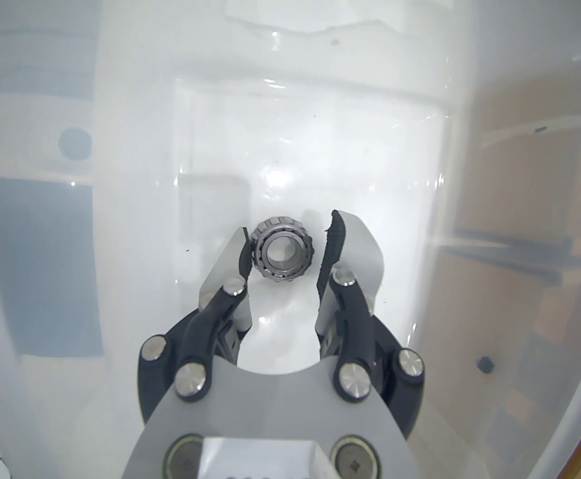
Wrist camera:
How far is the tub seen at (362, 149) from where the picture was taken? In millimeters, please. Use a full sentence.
The camera is separated from the tub seen at (362, 149) by 132 mm.

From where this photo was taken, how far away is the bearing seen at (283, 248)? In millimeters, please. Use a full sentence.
Relative to the camera, the bearing seen at (283, 248) sits at a depth of 130 mm.

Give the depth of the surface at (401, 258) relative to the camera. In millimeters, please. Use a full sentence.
The photo places the surface at (401, 258) at a depth of 149 mm.

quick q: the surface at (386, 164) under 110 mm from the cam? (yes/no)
No

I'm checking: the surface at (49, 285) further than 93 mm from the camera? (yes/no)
Yes

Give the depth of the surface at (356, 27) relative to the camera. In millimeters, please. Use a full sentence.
The surface at (356, 27) is at a depth of 120 mm.

